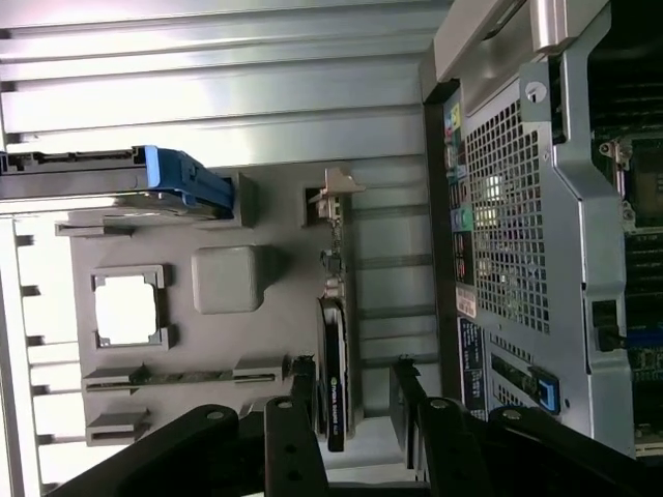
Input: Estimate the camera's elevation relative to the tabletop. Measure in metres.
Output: 0.322
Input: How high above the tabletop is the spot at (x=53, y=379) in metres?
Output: 0.000
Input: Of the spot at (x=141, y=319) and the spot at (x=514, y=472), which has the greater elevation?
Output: spot at (x=514, y=472)
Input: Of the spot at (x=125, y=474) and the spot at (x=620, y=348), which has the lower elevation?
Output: spot at (x=620, y=348)
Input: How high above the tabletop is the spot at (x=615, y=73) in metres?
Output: 0.016
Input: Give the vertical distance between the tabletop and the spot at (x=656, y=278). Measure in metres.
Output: 0.016
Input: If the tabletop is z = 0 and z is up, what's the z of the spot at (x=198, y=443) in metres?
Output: 0.235
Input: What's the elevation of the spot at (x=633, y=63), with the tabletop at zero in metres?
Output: 0.016
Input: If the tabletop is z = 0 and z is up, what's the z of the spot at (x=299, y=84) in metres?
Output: 0.000
